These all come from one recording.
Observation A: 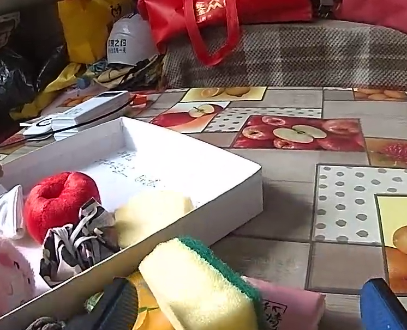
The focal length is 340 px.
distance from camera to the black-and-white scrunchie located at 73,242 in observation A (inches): 8.4
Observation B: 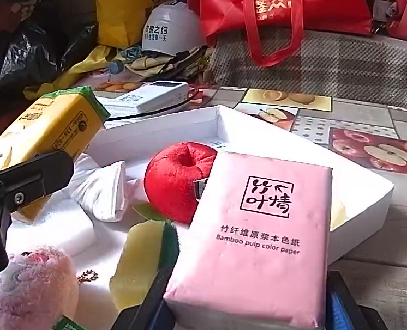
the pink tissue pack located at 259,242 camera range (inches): 4.2
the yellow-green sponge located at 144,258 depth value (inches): 6.7
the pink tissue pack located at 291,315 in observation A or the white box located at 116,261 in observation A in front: pink tissue pack
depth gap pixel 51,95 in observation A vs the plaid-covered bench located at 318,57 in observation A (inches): 15.3
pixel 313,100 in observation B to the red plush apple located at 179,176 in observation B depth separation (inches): 13.1
